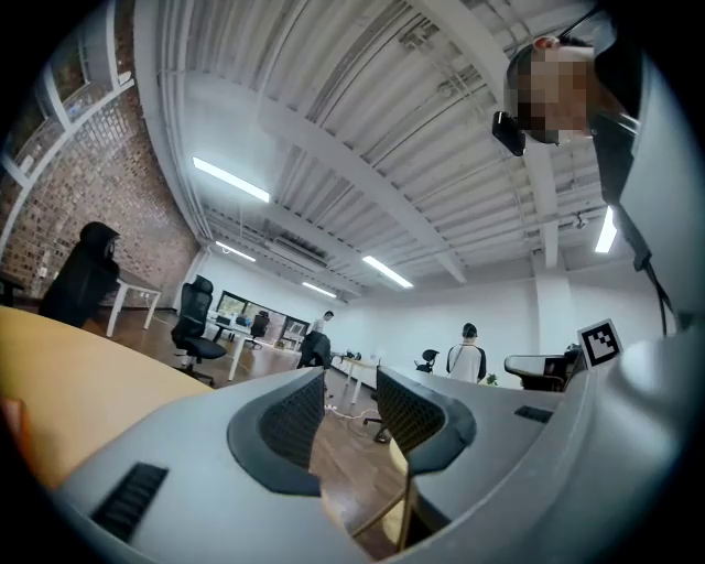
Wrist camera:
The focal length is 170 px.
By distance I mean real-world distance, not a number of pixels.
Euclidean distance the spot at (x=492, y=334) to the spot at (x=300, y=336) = 5.96 m
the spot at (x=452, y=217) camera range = 2.06 m
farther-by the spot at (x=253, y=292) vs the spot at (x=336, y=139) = 3.44 m
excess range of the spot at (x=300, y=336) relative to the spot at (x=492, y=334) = 3.81 m
